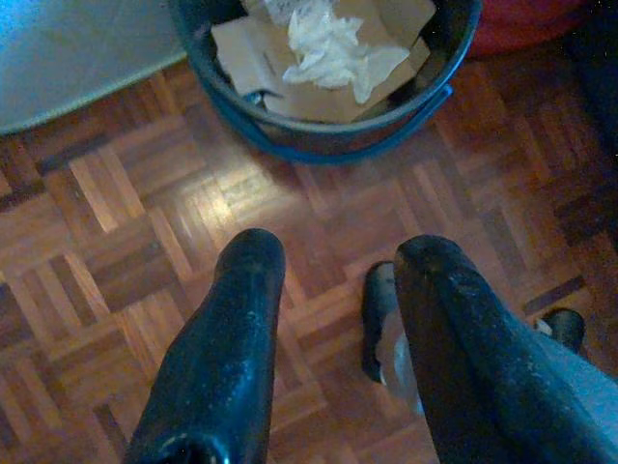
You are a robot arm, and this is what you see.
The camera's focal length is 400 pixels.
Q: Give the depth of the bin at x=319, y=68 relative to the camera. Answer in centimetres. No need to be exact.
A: 44
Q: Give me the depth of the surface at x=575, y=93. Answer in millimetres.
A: 604
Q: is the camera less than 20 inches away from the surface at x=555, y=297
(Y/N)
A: N.
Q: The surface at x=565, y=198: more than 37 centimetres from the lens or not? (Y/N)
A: Y.
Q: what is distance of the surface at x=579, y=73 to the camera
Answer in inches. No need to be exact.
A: 24
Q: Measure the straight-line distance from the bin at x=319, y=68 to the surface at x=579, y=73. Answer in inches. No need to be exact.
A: 18
